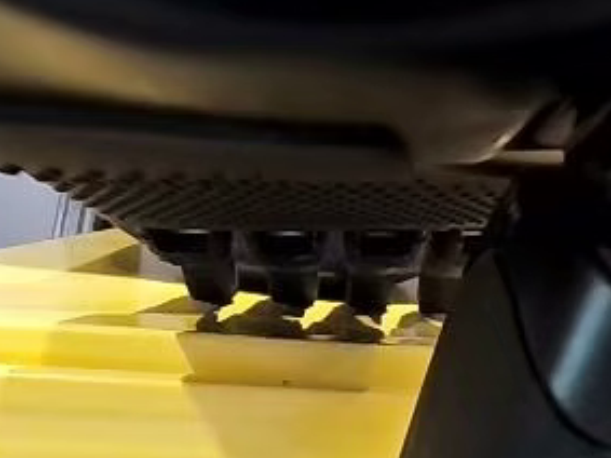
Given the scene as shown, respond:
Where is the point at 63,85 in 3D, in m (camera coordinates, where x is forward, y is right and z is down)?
(0.057, -0.019, -0.011)

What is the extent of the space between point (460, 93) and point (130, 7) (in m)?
0.026

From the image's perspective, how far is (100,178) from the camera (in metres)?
0.075

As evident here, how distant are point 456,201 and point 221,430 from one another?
2.54 inches

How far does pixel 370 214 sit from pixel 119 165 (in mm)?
30

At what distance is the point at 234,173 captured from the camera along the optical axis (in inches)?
2.82

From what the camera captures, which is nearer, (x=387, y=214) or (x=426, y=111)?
(x=426, y=111)

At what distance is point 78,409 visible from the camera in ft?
0.384

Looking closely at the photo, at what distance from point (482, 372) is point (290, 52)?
1.33 inches

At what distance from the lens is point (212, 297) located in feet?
0.407

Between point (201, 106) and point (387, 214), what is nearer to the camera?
point (201, 106)

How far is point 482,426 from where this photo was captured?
0.061 meters

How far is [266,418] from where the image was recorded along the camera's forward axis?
0.377 feet

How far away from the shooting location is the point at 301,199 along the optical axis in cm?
7.8

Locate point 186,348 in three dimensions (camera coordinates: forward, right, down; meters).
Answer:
(0.117, -0.022, 0.022)

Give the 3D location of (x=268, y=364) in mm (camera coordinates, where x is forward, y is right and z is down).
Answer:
(116, -7, 25)

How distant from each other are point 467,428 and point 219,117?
37mm

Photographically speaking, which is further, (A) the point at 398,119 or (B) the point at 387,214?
(B) the point at 387,214

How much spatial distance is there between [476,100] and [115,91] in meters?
0.030

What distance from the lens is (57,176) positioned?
74 millimetres

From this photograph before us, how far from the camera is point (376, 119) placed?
0.192ft
